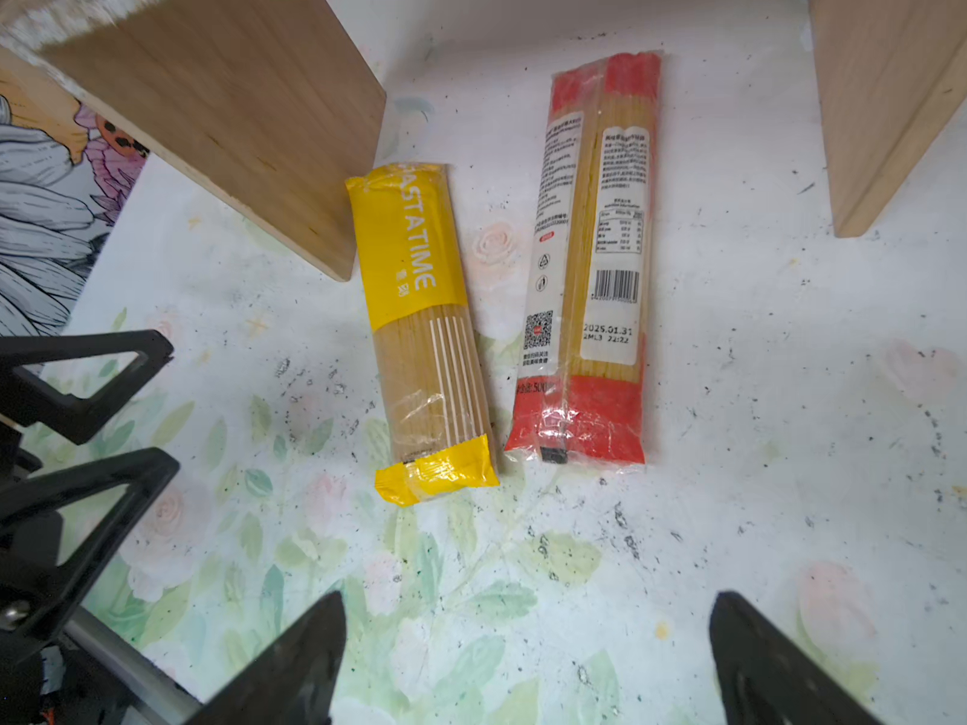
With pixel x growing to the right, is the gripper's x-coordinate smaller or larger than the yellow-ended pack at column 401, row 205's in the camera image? Larger.
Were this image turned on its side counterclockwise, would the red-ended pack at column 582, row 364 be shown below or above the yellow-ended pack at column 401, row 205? Above.
